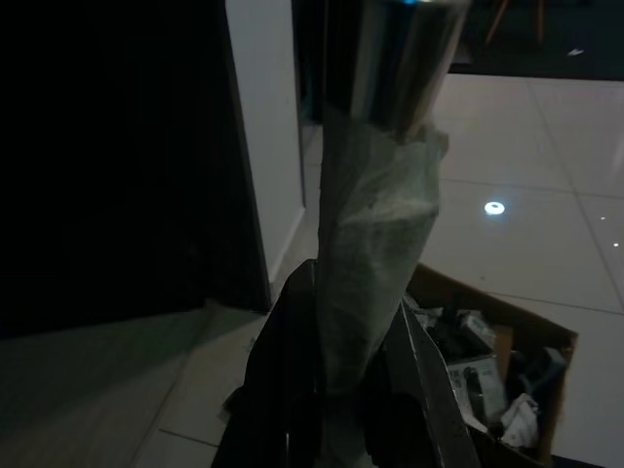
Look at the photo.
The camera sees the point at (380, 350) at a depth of 0.07 m.
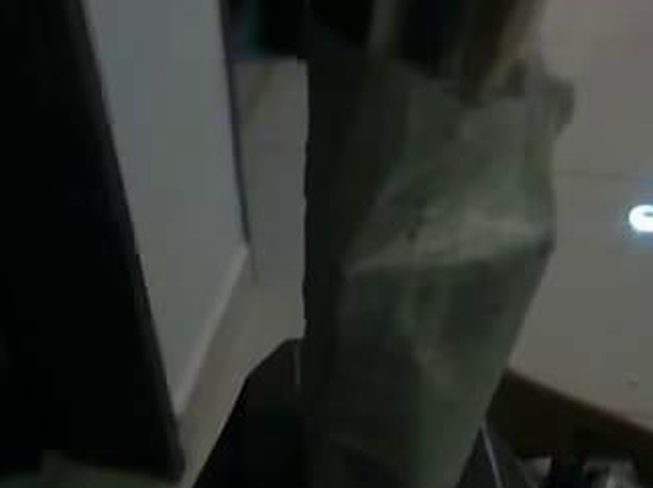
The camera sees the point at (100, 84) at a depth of 0.68 m.
